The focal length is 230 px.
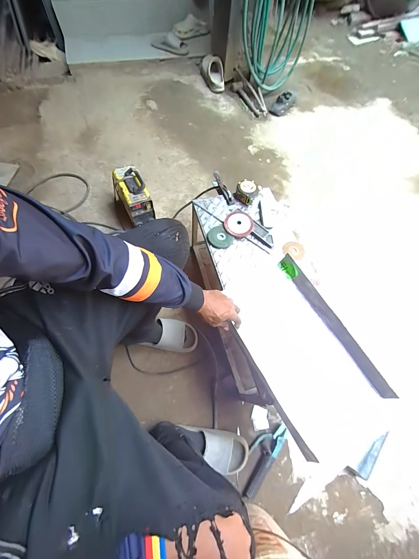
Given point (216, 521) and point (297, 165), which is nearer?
point (216, 521)

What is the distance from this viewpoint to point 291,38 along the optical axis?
1.739m

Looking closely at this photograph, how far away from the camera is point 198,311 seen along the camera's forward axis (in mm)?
523

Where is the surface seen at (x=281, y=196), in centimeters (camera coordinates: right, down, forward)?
(40.9, -47.1, 131.7)

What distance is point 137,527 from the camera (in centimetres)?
28.6

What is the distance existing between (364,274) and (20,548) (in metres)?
1.529

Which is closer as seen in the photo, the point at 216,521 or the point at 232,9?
the point at 216,521

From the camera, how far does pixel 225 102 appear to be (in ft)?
5.020

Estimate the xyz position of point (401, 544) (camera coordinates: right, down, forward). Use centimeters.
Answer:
(58.6, 80.8, 70.8)

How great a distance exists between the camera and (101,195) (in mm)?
1159

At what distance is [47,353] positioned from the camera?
1.211ft

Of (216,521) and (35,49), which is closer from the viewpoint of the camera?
(216,521)

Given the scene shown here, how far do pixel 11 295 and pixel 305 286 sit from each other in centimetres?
69.6

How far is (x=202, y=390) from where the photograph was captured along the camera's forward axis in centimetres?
84.1

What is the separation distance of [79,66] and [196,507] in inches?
84.80

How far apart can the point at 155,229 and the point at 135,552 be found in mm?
462

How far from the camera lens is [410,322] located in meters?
1.178

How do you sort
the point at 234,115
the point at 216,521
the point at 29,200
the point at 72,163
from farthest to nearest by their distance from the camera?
the point at 234,115 > the point at 72,163 > the point at 216,521 > the point at 29,200

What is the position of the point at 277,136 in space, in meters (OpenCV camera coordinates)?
(0.438, -0.917, 1.495)

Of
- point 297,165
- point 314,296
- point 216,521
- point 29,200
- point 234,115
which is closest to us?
point 29,200

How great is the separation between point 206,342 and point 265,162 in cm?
111.7

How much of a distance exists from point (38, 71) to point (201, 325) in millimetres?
2172

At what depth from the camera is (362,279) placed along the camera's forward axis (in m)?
1.299
